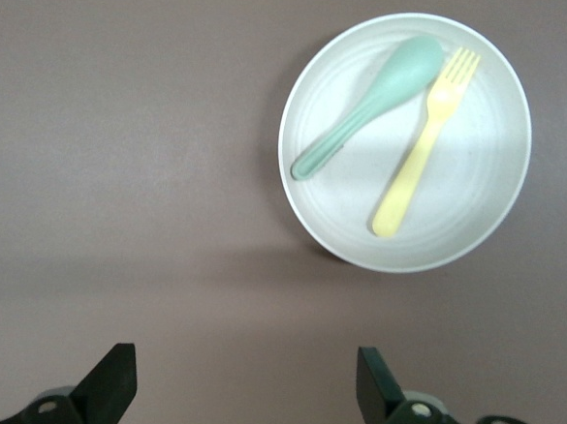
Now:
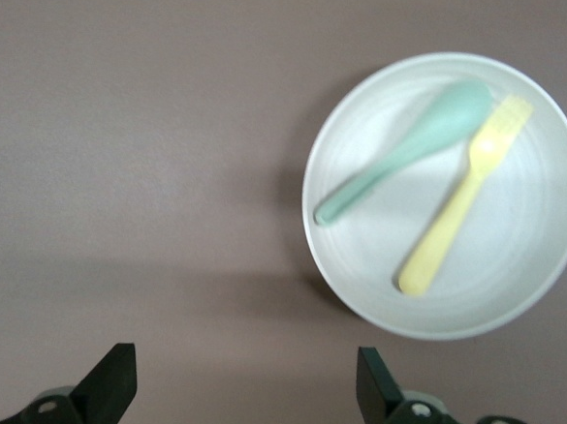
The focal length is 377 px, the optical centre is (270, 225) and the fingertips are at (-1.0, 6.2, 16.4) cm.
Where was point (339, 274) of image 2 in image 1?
[319, 224]
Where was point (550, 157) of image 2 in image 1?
[499, 101]
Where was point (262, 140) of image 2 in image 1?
[239, 108]
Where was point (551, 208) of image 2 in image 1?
[503, 148]
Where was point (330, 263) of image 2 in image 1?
[310, 214]
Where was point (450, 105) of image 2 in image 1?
[405, 61]
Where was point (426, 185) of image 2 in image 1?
[391, 136]
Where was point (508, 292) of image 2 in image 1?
[470, 227]
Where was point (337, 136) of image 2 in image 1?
[307, 98]
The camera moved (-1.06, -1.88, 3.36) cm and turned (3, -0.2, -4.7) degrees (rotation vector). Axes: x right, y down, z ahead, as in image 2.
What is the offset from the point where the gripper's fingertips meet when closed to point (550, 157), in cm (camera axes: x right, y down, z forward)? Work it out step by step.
Same point in image 1: (499, 101)
Lens distortion: small
Corrected for the turn = (499, 101) rotated by (-3, 0.2, 4.7) degrees = (506, 141)
Parallax in x = 506 − 550 = -44 px
Pixels from centre = 506 − 270 = 236 px
Depth = (focal length × move right − pixels from centre × move ahead) / parallax = (377 × (-1.06) − 236 × 3.36) / (-44) = (-399.62 − 792.96) / (-44) = -1192.58 / (-44) = 27.1 cm
Right of the camera ≈ 20.4 cm
Down from the camera ≈ -5.0 cm
From the fingertips = (right, down, depth) − fingertips = (20.4, -5.0, 27.1) − (-1.0, 6.2, 16.4) = (21.4, -11.2, 10.7) cm
Between the fingers? no
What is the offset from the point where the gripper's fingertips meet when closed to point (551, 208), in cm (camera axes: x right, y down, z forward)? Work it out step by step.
Same point in image 1: (503, 148)
Lens distortion: small
Corrected for the turn = (503, 148) rotated by (-3, 0.2, 4.7) degrees = (508, 187)
Parallax in x = 508 − 551 = -43 px
Pixels from centre = 508 − 270 = 238 px
Depth = (focal length × move right − pixels from centre × move ahead) / parallax = (377 × (-1.06) − 238 × 3.36) / (-43) = (-399.62 − 799.68) / (-43) = -1199.3 / (-43) = 27.9 cm
Right of the camera ≈ 21.0 cm
Down from the camera ≈ -1.3 cm
From the fingertips = (right, down, depth) − fingertips = (21.0, -1.3, 27.9) − (-1.0, 6.2, 16.4) = (22.0, -7.5, 11.5) cm
Between the fingers? no
